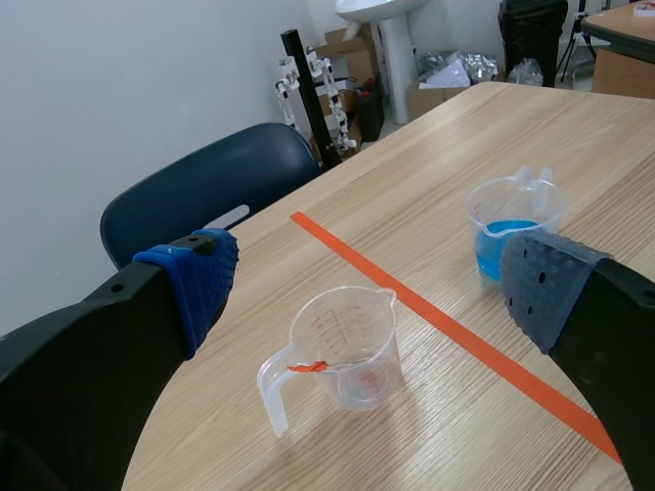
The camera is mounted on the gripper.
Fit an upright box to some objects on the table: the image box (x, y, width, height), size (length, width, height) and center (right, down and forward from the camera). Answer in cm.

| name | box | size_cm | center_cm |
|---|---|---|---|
| clear plastic measuring cup | [257, 286, 145, 151] | [12.6, 9.2, 8.8] | [0.7, 10.4, 36.7] |

